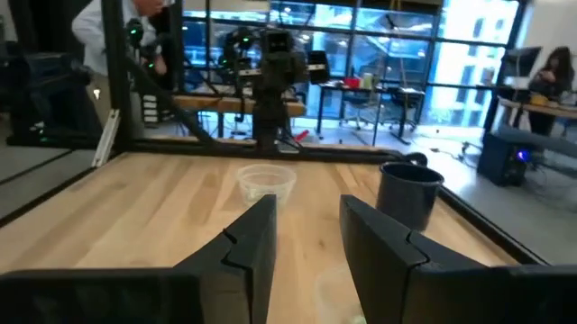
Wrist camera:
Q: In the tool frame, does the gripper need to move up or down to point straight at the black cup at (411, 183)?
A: down
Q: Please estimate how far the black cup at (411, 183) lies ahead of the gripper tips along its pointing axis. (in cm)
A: 30.4 centimeters
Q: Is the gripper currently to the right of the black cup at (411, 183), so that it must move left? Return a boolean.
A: false
